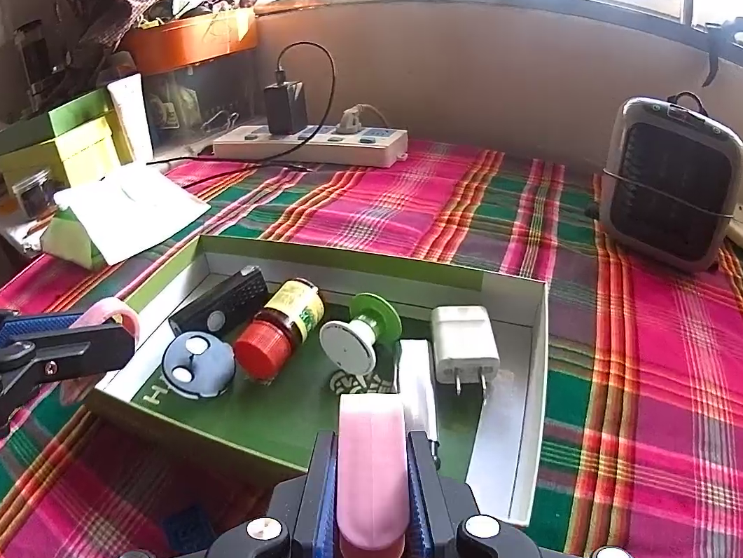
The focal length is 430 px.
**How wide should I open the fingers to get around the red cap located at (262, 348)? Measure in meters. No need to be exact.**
~0.03 m

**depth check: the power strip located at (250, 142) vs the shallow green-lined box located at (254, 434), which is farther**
the power strip

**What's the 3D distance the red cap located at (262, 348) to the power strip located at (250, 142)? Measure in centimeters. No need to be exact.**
~39 cm

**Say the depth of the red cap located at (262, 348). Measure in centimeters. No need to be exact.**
~21 cm

